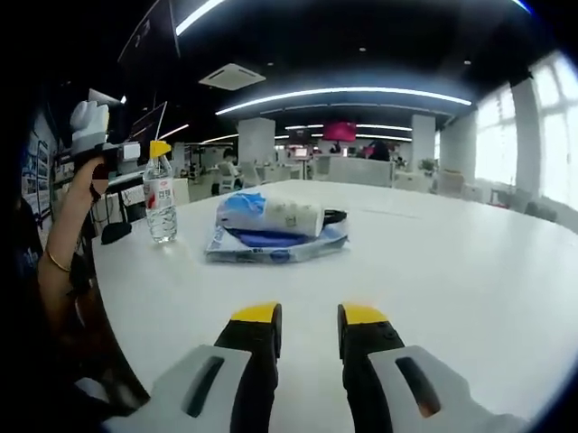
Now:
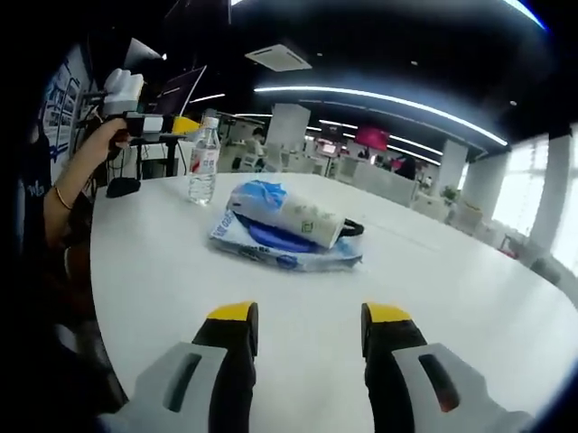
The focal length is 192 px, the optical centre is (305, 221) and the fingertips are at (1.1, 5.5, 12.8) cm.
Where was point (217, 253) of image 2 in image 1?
[215, 265]
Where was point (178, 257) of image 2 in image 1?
[181, 277]
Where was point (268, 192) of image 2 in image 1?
[250, 201]
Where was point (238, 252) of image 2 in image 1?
[235, 259]
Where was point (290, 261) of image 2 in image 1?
[282, 254]
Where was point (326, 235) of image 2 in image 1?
[310, 225]
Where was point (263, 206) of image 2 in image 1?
[248, 215]
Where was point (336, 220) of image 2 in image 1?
[315, 209]
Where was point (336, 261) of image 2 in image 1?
[324, 245]
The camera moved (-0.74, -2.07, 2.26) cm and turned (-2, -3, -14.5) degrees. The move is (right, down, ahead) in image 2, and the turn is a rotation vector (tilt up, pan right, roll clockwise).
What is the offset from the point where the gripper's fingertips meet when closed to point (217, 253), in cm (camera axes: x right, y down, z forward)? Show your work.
Same point in image 1: (215, 265)
Lens distortion: small
Corrected for the turn = (215, 265) rotated by (2, 3, 14.5) degrees = (220, 235)
Disparity in y = 235 - 253 = -18 px
Pixels from centre = 235 - 221 = 14 px
Depth = (focal length * move down - pixels from centre * move ahead) / disparity = (192 * (-2.07) - 14 * 2.26) / (-18) = (-397.44 - 31.64) / (-18) = -429.08 / (-18) = 23.8 cm
Right of the camera ≈ -12.0 cm
Down from the camera ≈ 4.3 cm
From the fingertips = (right, down, depth) - fingertips = (-12.0, 4.3, 23.8) - (1.1, 5.5, 12.8) = (-13.1, -1.2, 11.0) cm
Between the fingers? no
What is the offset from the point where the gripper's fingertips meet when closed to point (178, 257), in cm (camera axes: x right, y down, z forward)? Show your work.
Same point in image 1: (181, 277)
Lens distortion: too large to triangulate
Depth by eye ≈ 19.9 cm
Right of the camera ≈ -16.0 cm
Down from the camera ≈ 4.5 cm
From the fingertips = (right, down, depth) - fingertips = (-16.0, 4.5, 19.9) - (1.1, 5.5, 12.8) = (-17.1, -1.0, 7.1) cm
Between the fingers? no
